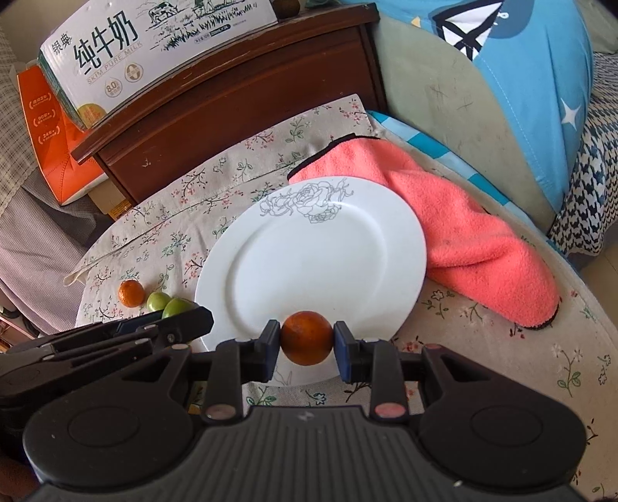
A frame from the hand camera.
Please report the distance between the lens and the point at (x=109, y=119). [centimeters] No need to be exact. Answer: 30
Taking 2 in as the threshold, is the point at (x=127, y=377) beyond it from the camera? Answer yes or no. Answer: yes
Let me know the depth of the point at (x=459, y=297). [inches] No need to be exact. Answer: 7
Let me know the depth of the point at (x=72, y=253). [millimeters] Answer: 477
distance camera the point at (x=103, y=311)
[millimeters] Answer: 317
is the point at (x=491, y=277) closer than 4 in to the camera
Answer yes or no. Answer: no
